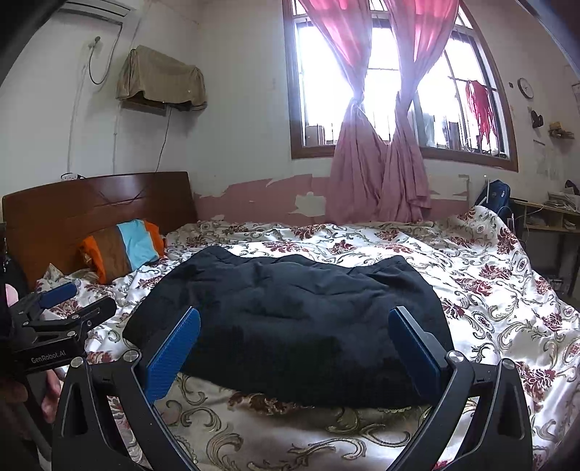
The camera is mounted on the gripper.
What distance is the spot at (x=143, y=338) from the camera at, in cm?
Answer: From the lens, the spot at (x=143, y=338) is about 29cm away.
For this image, determine the depth of the spot at (x=396, y=385). (Unit: cm)
Answer: The spot at (x=396, y=385) sits 19cm from the camera.
Order the spot at (x=327, y=112) and the spot at (x=355, y=303) by distance to the camera: which is closest?
Answer: Between the spot at (x=327, y=112) and the spot at (x=355, y=303), the one closer to the camera is the spot at (x=355, y=303).
closer one? the spot at (x=193, y=262) / the spot at (x=291, y=168)
Answer: Of the spot at (x=193, y=262) and the spot at (x=291, y=168), the shallower in depth is the spot at (x=193, y=262).
Find the distance between the spot at (x=143, y=338) and the spot at (x=291, y=168). (Unit: cm)
Answer: The distance from the spot at (x=143, y=338) to the spot at (x=291, y=168) is 136cm.
